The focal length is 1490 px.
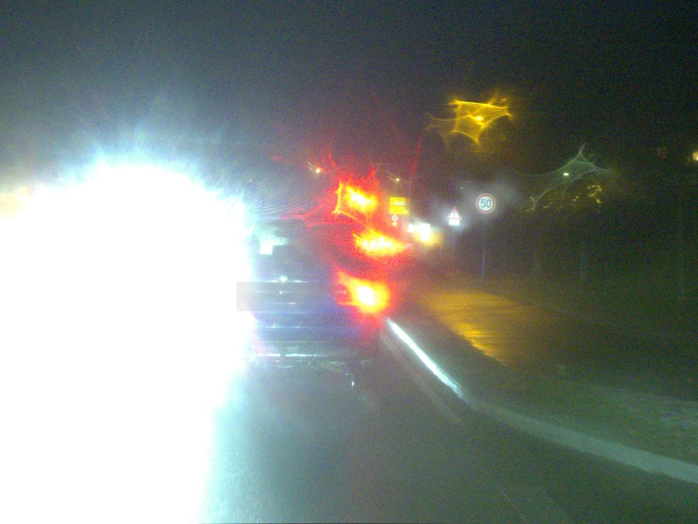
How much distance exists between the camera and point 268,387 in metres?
12.9

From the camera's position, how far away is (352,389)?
12.9m

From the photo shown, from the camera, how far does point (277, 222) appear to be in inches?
517

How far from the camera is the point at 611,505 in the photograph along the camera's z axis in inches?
343

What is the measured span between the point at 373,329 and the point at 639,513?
4.88 meters

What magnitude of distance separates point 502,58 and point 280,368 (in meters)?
32.8

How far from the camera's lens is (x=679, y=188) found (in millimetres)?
29827

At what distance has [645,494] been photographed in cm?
915

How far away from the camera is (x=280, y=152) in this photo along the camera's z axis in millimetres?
12850

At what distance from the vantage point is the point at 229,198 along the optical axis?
13.0 meters

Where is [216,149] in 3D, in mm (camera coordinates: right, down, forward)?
(-1141, -960, 12833)

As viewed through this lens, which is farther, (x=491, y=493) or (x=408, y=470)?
(x=408, y=470)

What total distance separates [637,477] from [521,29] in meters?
35.8

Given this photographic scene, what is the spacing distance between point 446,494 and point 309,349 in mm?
4052

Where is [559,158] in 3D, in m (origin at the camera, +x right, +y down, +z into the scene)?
(6.28, -3.07, 44.66)

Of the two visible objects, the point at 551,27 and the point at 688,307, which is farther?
the point at 551,27

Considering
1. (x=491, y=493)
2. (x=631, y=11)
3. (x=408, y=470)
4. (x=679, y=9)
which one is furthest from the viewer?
(x=631, y=11)

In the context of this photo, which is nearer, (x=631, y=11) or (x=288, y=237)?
(x=288, y=237)

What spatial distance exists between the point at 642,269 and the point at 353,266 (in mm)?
33378

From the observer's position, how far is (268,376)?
12991 mm

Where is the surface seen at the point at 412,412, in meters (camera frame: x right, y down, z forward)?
(0.55, 1.31, 13.13)

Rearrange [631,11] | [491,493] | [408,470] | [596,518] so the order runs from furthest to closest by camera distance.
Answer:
[631,11] → [408,470] → [491,493] → [596,518]

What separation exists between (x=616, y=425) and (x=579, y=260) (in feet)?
110
